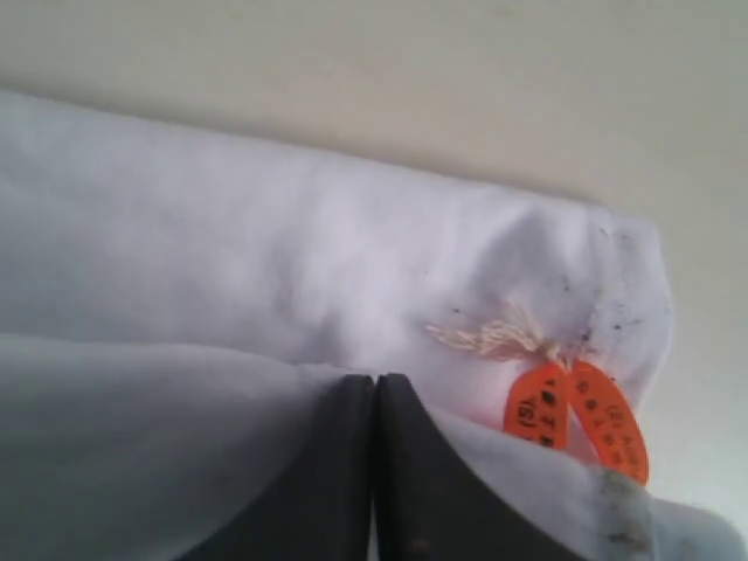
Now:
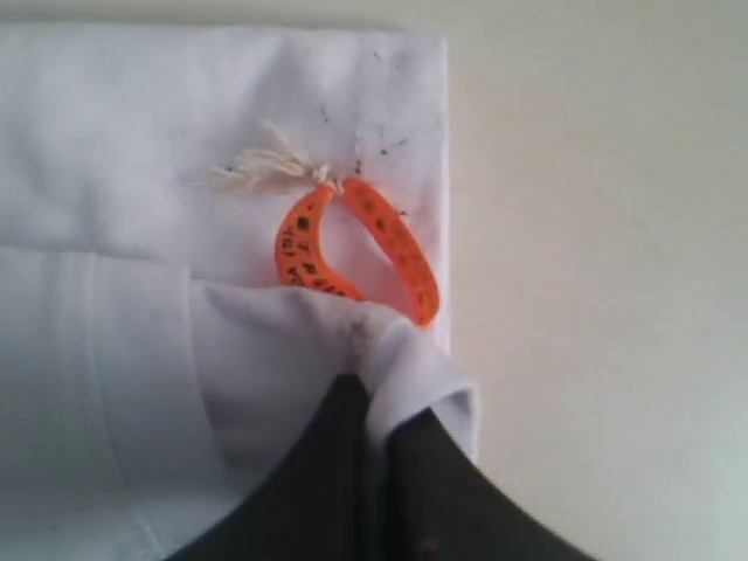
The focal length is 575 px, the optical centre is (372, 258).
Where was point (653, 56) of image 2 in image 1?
out of view
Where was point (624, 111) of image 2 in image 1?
out of view
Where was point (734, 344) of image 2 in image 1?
out of view
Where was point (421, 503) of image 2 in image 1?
on the gripper
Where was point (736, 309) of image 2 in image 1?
out of view
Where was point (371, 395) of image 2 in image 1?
on the gripper
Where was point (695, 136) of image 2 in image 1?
out of view
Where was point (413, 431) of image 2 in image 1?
on the gripper
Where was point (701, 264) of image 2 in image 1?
out of view
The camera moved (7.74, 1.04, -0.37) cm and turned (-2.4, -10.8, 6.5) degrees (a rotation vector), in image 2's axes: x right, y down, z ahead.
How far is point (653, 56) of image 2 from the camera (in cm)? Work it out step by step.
Same point in image 1: out of view, so can't triangulate
Estimated depth ≈ 15.5 cm
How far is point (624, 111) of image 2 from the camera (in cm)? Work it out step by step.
Same point in image 1: out of view, so can't triangulate
Estimated depth ≈ 15.3 cm
